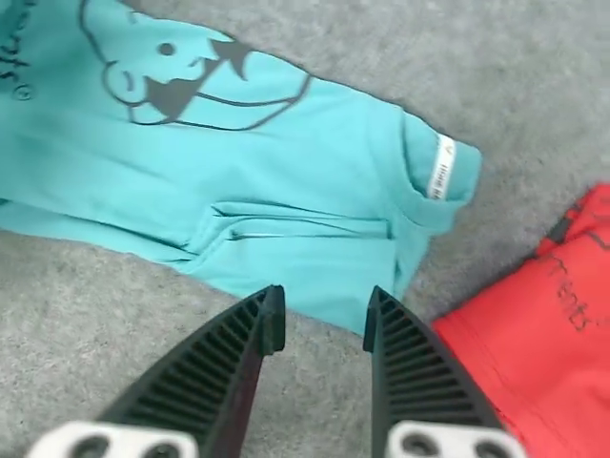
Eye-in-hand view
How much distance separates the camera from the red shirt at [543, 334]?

28.4 centimetres

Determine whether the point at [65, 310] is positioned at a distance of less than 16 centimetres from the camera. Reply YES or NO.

NO

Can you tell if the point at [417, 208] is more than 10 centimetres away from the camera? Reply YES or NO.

YES

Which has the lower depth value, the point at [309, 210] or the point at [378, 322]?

the point at [378, 322]

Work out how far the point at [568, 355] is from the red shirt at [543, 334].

2.5 centimetres

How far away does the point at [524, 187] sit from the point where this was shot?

29.9 centimetres

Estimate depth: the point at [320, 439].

29.0 centimetres

